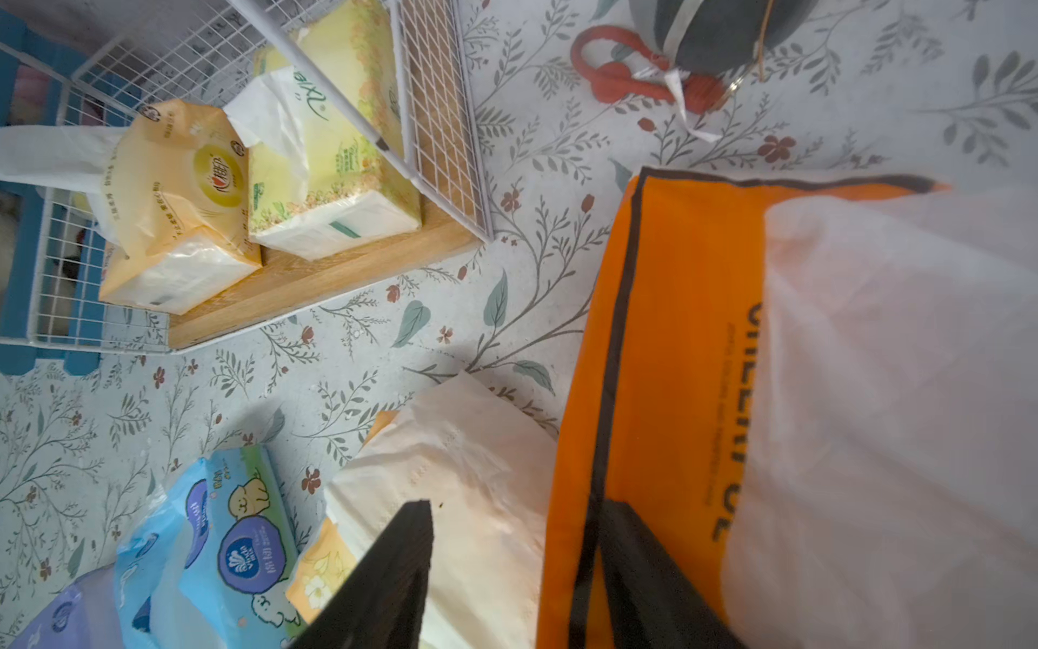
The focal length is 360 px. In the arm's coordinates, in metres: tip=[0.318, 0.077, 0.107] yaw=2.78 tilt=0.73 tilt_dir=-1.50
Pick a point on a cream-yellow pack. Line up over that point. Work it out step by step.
Cream-yellow pack: pixel (174, 190)
Where the gripper would land: (584, 460)
Gap right in the picture: about -0.253 m
Gap up in the picture: about 0.150 m
Picture right, in the arm's axes = (cos(yaw), sin(yaw)) = (cos(2.78), sin(2.78)) = (-0.935, 0.354)
Picture up, in the arm's axes = (-sin(yaw), cos(yaw)) = (-0.354, -0.935)
Move = gap right * picture right + gap up * picture up = -0.253 * (-0.935, 0.354) + 0.150 * (-0.354, -0.935) = (0.183, -0.230) m
New position = tip + move = (0.318, 0.077) + (0.183, -0.230) = (0.501, -0.153) m
Distance to move = sqrt(0.183^2 + (-0.230)^2) = 0.294 m
Lined up already (within 0.02 m)? 0.294 >= 0.02, so no
